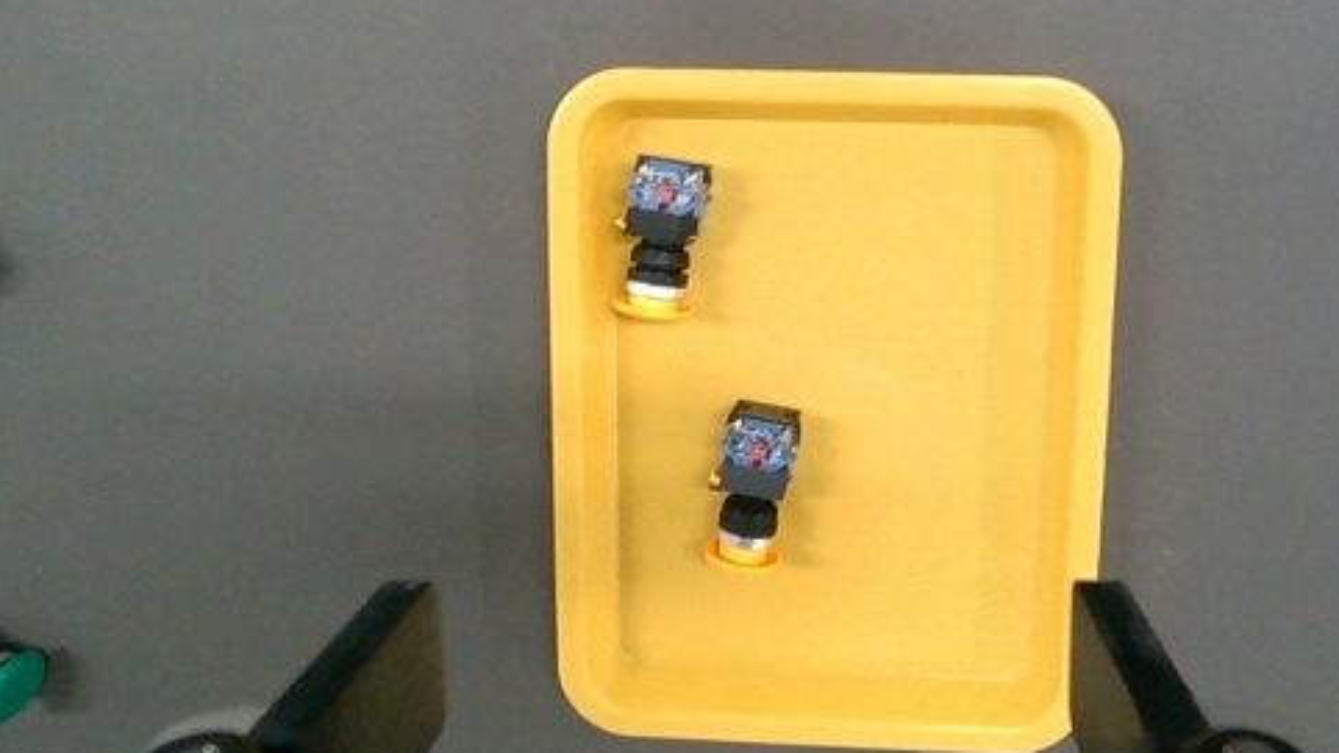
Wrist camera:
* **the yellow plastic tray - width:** 26.3 centimeters
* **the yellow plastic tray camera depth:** 52.9 centimeters
